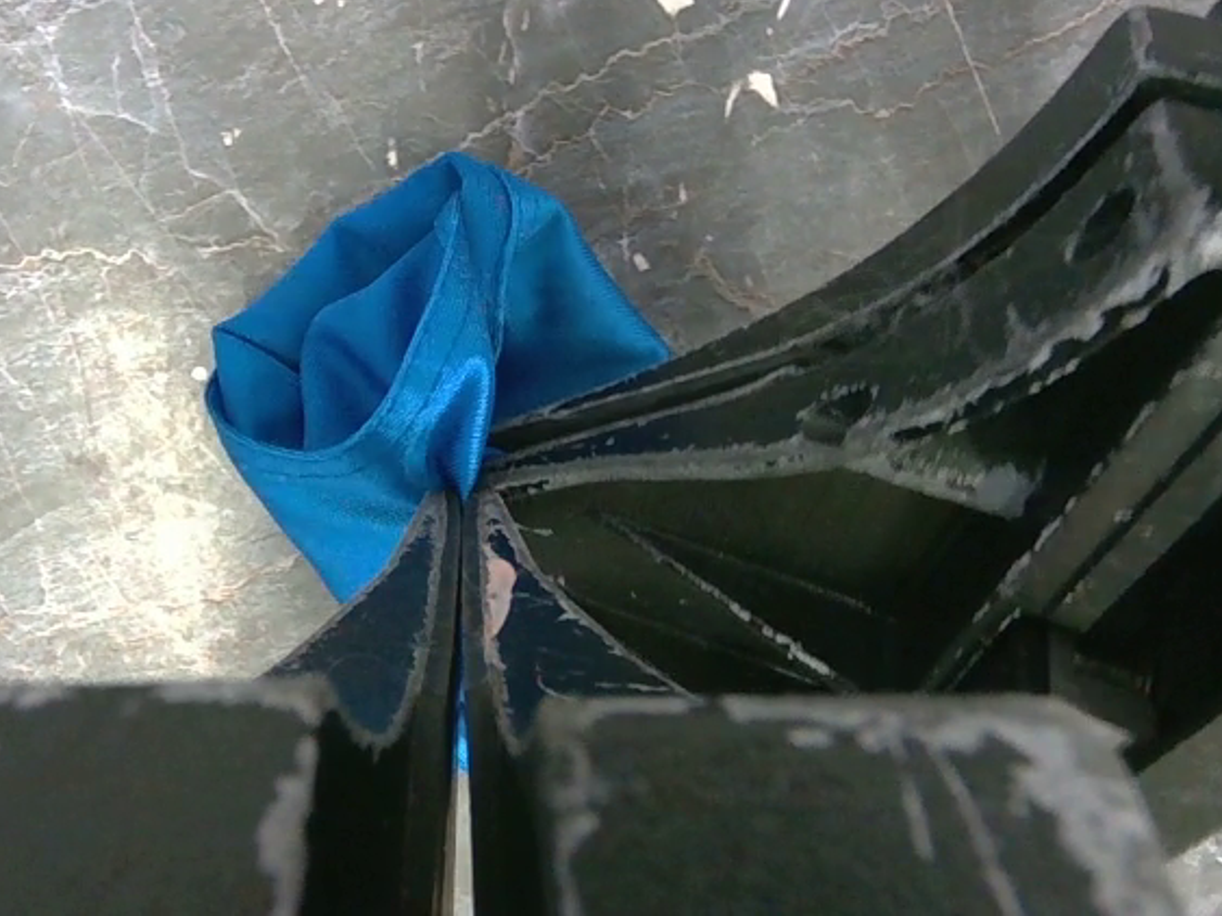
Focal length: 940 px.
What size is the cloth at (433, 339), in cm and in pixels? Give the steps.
Physical span: about 6.9 cm
Edge pixels: (248, 481), (576, 231)
Apparent span = sqrt((576 - 248)^2 + (481 - 231)^2) = 412 px
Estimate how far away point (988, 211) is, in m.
0.108
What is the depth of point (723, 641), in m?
0.135
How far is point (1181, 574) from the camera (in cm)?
9.3
